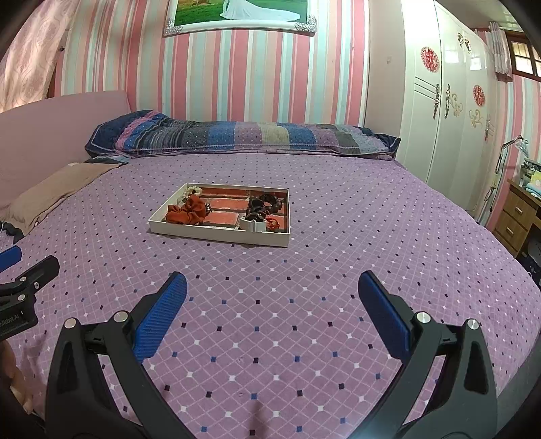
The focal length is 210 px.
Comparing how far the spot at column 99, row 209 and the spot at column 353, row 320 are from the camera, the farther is the spot at column 99, row 209.
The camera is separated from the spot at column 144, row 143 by 112.3 cm.
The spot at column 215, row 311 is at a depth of 28.6 cm.
